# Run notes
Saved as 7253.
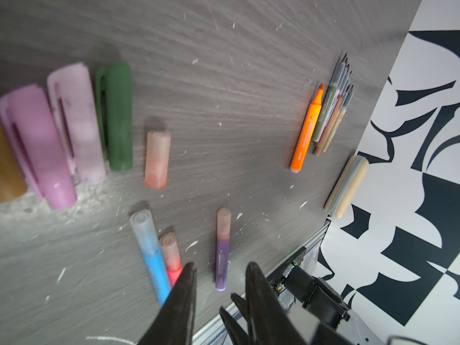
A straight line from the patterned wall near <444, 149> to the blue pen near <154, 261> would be 0.742 m long.
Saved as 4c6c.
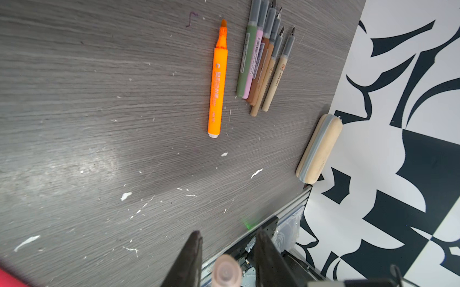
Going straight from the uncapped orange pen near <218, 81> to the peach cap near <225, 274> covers 0.169 m.
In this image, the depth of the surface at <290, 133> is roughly 0.403 m.
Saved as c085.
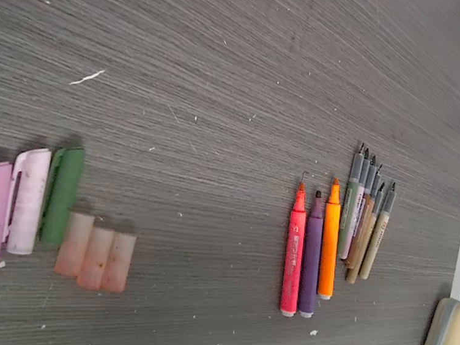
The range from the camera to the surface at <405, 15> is 0.503 m.
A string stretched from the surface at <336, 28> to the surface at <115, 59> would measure 0.243 m.
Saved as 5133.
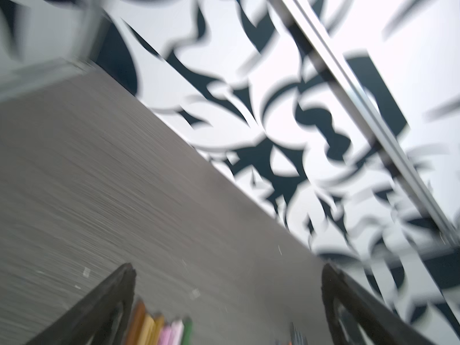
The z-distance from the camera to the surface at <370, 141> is 0.549 m.
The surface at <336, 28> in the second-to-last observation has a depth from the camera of 0.422 m.
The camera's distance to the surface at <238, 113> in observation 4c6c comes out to 0.267 m.
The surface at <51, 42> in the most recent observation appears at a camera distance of 0.392 m.
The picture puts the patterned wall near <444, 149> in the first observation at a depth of 0.536 m.
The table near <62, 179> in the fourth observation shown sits 0.308 m from the camera.
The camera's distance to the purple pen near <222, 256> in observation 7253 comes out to 0.250 m.
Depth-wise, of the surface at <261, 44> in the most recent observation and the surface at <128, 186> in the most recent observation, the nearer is the surface at <128, 186> in the most recent observation.
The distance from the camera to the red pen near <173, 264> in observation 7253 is 0.184 m.
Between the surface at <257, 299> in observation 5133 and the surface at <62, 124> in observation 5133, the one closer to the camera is the surface at <62, 124> in observation 5133.
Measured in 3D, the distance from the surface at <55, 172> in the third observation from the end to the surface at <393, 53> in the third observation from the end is 0.663 m.
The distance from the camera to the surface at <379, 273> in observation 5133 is 0.817 m.
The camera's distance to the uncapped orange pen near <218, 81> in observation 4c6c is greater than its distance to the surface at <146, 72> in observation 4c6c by 0.042 m.
